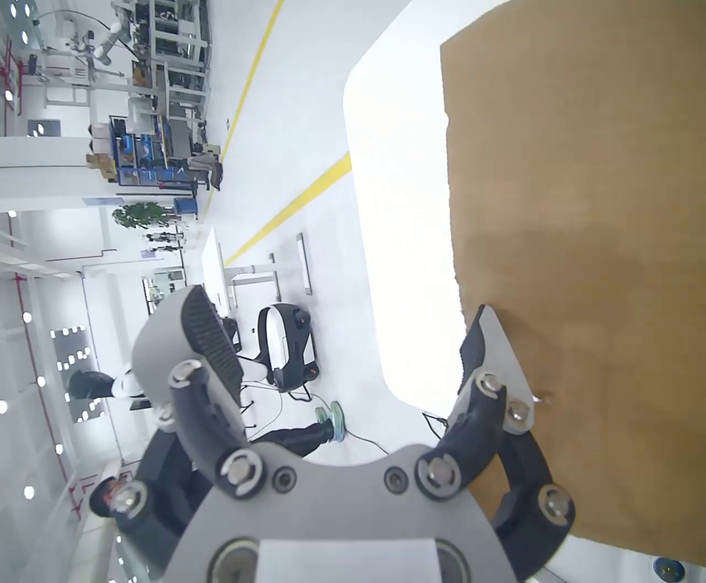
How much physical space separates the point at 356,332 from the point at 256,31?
2708mm

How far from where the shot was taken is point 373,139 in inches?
17.12

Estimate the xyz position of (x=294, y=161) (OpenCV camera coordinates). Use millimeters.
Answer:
(-362, -999, 1953)

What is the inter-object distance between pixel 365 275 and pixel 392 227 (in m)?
1.068

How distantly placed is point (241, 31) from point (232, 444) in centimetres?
363.8

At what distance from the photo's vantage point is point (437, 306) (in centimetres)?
38.5

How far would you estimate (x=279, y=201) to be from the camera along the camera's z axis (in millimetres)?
2257

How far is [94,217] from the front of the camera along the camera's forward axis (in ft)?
18.368

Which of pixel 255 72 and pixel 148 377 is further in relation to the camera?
pixel 255 72

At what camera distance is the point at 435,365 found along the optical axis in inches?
15.95

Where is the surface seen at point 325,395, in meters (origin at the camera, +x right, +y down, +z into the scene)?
(-0.143, 0.798, 2.090)

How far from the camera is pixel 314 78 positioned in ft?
5.242

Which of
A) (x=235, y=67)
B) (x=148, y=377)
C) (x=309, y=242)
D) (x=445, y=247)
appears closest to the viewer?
(x=148, y=377)

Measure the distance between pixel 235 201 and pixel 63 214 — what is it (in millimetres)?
5222

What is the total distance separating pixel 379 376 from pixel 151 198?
20.106 feet

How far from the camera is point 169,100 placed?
3.806 meters

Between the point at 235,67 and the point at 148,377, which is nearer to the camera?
the point at 148,377

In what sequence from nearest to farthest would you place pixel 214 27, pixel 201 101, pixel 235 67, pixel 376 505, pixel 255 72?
1. pixel 376 505
2. pixel 255 72
3. pixel 235 67
4. pixel 214 27
5. pixel 201 101

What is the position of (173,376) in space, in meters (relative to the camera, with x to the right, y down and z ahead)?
(-0.051, 0.025, 0.077)

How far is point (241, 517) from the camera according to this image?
5.4 centimetres

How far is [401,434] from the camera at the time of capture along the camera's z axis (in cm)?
143.5

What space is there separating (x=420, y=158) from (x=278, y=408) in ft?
9.958

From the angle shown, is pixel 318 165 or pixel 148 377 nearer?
pixel 148 377
